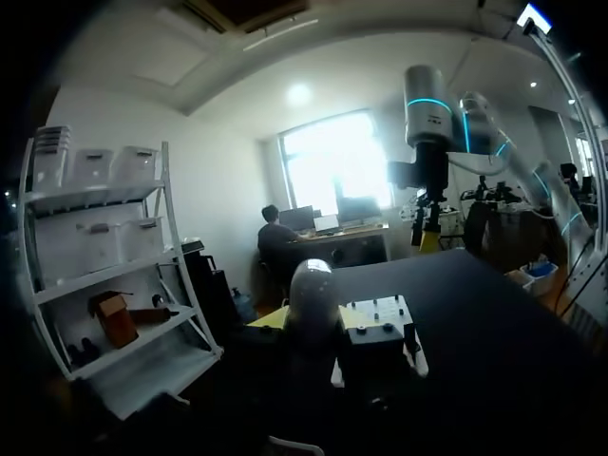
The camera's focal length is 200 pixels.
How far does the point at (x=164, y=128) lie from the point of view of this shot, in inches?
58.7in
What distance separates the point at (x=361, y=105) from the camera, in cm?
260.6cm
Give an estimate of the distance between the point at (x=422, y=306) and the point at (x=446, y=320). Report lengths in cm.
9.3cm
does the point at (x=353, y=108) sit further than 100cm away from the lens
Yep
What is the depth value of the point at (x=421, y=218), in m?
0.332m
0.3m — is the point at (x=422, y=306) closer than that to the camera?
Nope
